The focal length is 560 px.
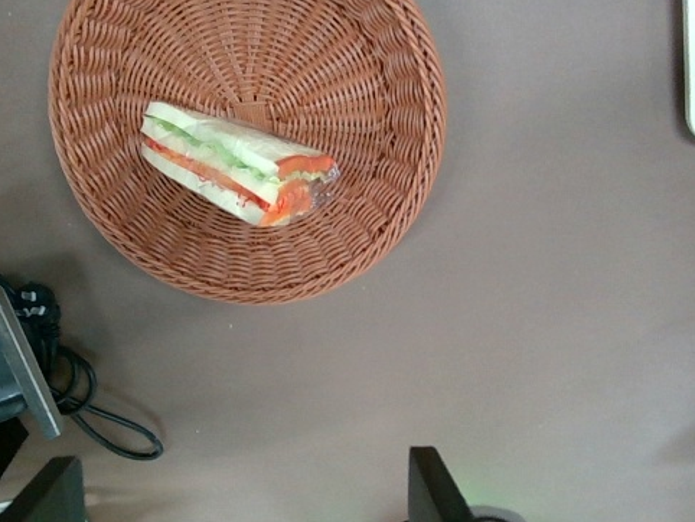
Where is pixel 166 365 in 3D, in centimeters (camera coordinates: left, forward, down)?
(18.3, 55.5, 10.6)

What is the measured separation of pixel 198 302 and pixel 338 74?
24.6cm

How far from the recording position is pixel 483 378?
58.9cm

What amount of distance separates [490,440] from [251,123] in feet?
1.397

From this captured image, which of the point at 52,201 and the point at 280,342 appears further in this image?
the point at 280,342

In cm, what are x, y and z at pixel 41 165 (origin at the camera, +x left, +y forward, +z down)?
(26.2, 46.6, -8.2)

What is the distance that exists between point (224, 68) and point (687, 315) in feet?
1.654

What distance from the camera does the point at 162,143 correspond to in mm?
425

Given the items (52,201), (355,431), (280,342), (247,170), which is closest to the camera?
(247,170)

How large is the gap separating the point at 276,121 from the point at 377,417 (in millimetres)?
328

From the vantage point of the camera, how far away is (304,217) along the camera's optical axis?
0.497 m

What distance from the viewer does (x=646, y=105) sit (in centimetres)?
48.5

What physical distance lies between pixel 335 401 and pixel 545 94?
35.6 centimetres

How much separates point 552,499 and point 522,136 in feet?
1.437

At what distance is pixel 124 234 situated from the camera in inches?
17.77

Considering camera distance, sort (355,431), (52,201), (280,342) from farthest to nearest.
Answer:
(355,431) → (280,342) → (52,201)

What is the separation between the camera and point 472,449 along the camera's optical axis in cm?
62.6

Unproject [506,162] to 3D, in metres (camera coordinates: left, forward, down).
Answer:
(-0.139, 0.496, -0.086)

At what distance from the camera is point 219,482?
621 millimetres

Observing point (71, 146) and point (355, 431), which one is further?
point (355, 431)

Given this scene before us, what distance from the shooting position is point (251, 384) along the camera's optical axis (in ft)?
1.874

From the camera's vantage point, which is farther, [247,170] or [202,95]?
[202,95]

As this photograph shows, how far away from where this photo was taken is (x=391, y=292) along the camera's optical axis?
21.25 inches
